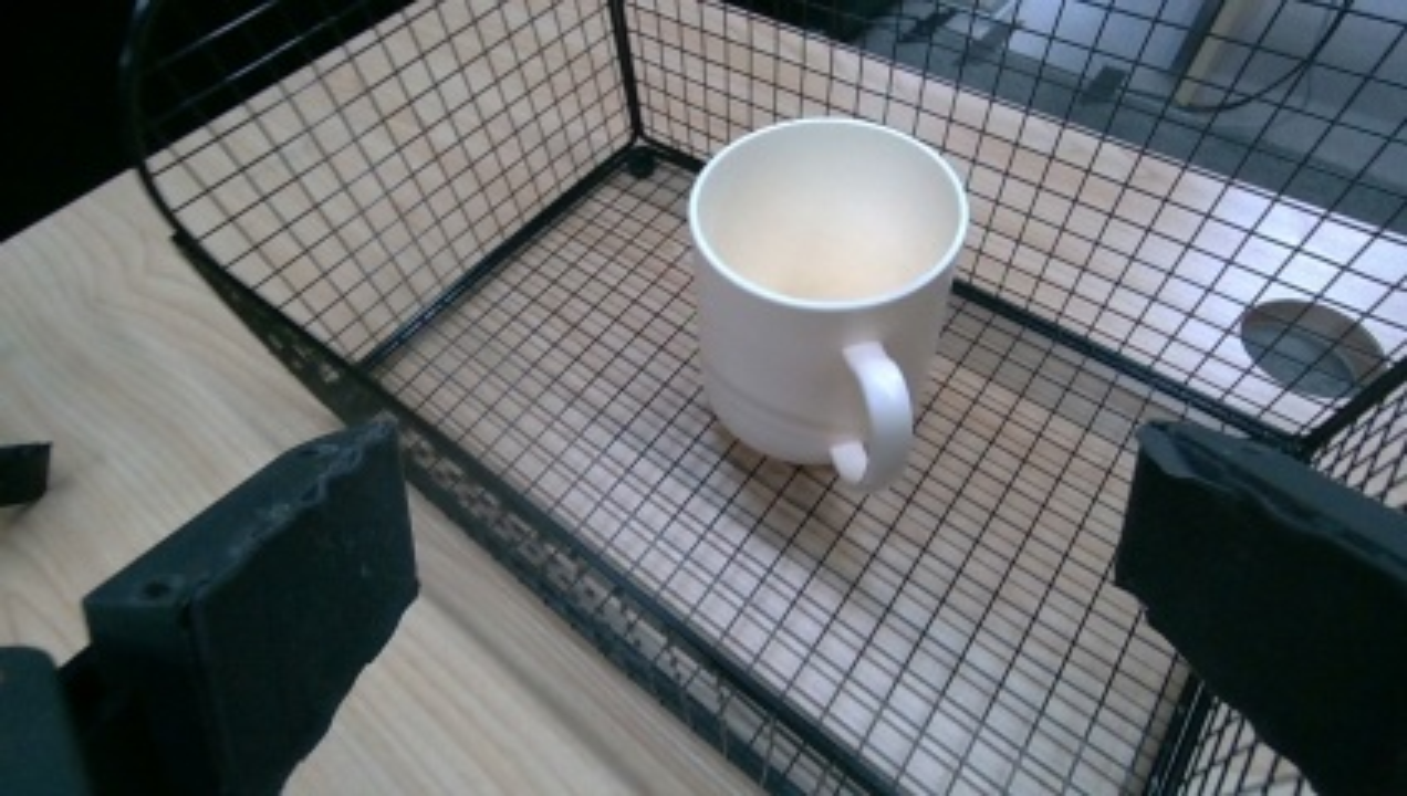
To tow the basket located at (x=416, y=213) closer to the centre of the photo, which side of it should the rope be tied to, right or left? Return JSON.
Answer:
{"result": "right"}
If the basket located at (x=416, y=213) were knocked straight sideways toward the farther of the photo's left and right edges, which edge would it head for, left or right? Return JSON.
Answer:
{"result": "right"}
